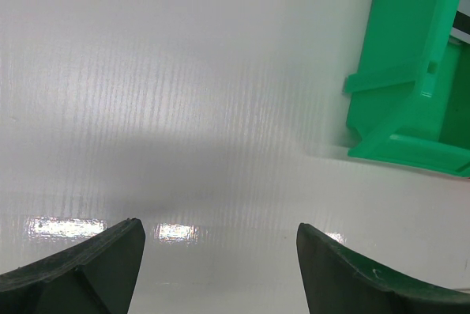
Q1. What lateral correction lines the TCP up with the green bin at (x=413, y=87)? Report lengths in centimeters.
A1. right 11.3 cm

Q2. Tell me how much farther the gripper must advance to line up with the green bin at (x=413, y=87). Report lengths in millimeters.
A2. 82 mm

